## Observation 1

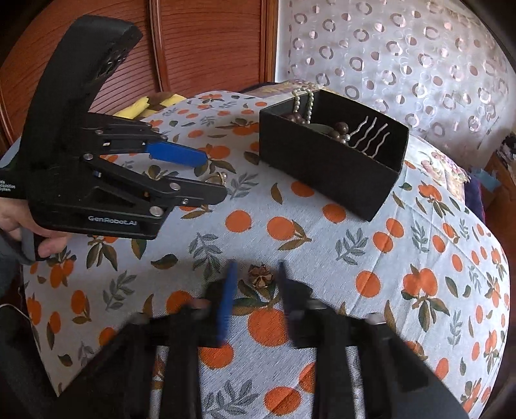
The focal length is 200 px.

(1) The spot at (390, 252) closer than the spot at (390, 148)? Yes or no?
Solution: yes
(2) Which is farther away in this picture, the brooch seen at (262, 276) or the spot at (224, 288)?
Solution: the brooch seen at (262, 276)
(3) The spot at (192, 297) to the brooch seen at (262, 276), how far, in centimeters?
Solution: about 4.9 cm
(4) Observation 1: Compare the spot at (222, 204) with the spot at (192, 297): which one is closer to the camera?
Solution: the spot at (192, 297)
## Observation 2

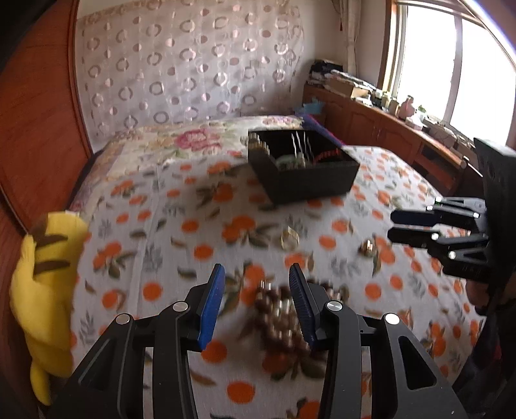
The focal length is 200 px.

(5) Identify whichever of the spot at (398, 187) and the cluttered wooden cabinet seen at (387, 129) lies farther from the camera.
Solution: the cluttered wooden cabinet seen at (387, 129)
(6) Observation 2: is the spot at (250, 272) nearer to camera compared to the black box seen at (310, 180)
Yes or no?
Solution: yes
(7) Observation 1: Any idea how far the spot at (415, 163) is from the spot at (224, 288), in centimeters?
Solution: about 99.1 cm
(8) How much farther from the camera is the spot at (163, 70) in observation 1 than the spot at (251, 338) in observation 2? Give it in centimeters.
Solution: 45.8 cm
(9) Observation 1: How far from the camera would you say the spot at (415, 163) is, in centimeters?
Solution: about 67.9 cm
